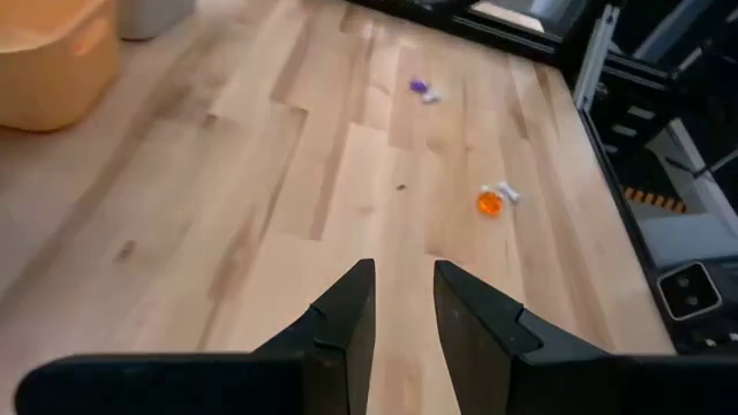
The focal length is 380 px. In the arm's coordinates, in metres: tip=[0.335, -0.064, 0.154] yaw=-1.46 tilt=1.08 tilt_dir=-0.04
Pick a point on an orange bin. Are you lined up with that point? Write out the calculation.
Orange bin: pixel (81, 68)
Spot straight below the gripper: (317, 407)
Gap right in the image ≈ -0.209 m
Gap up in the image ≈ 0.208 m
Image right, in the arm's axes = (cos(yaw), sin(yaw)) = (cos(-1.46), sin(-1.46)) = (0.111, -0.994)
Image up, in the arm's axes = (-sin(yaw), cos(yaw)) = (0.994, 0.111)
Move = gap right · image right + gap up · image up = -0.209 · (0.111, -0.994) + 0.208 · (0.994, 0.111) = (0.184, 0.231) m
Goal = tip + move = (0.335, -0.064) + (0.184, 0.231) = (0.519, 0.167) m
Distance to move = √(0.184² + 0.231²) = 0.295 m
Lined up (within 0.02 m)? 0.295 ≥ 0.02, so no
